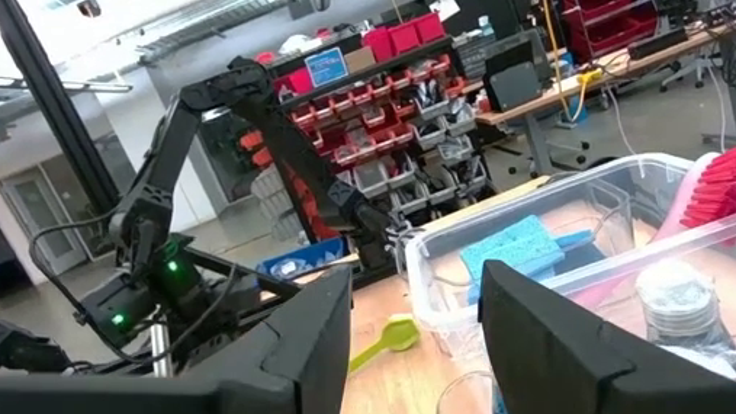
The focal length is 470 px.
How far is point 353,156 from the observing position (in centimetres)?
246.4

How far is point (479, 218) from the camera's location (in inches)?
19.00

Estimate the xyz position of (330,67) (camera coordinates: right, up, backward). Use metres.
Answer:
(-0.189, 0.699, -2.341)

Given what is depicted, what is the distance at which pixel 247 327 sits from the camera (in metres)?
0.64

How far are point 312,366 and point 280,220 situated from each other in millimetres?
3170

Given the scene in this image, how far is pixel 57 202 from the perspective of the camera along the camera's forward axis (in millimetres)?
4899

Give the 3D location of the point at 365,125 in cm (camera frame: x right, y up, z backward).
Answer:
(-1.5, 42.9, -247.2)

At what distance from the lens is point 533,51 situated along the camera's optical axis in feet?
7.85

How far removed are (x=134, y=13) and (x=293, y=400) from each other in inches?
203.51

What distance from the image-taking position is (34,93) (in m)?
0.68

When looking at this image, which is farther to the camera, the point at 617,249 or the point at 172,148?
the point at 172,148

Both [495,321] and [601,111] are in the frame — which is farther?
[601,111]

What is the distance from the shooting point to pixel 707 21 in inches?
92.30

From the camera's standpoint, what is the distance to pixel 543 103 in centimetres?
229.6

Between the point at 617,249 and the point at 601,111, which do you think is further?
the point at 601,111

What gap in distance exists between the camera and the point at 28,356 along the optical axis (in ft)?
2.51

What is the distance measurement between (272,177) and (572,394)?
3.06 m

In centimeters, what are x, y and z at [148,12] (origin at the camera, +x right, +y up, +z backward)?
(-209.1, 185.6, -440.7)

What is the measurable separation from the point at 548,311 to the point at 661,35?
2.81 meters

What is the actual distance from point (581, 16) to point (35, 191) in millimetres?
5417

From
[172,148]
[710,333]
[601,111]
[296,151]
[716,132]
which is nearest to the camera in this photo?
[710,333]

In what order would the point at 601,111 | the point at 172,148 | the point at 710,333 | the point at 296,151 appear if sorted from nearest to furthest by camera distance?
1. the point at 710,333
2. the point at 172,148
3. the point at 296,151
4. the point at 601,111

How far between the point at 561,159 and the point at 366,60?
1.89 metres
